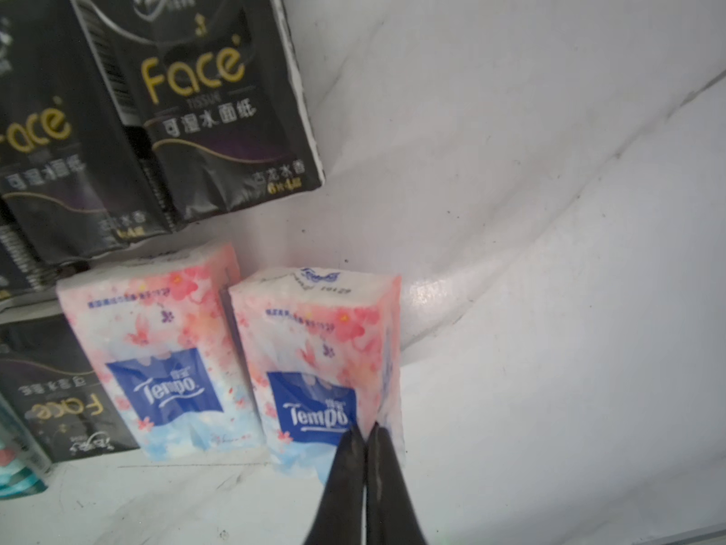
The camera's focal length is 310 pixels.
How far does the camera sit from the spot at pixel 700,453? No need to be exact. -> Roughly 17 cm
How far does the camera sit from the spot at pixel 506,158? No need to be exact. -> Roughly 11 cm
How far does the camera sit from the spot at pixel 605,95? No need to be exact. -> Roughly 11 cm
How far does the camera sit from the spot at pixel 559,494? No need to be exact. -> Roughly 18 cm
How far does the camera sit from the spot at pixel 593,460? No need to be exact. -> Roughly 17 cm
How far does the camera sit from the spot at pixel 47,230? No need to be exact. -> Roughly 9 cm
